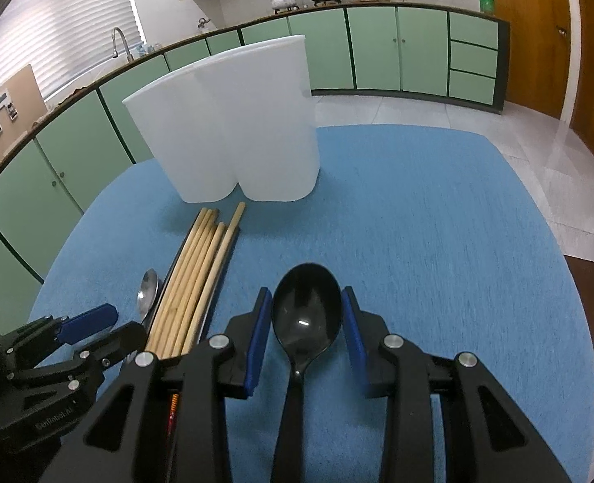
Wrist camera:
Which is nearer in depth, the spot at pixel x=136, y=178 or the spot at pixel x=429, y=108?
the spot at pixel x=136, y=178
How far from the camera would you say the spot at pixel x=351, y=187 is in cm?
~19.4cm
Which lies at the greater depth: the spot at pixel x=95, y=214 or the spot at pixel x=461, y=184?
the spot at pixel x=95, y=214
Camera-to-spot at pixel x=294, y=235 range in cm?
~17.3cm
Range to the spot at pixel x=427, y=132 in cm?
~23.5cm
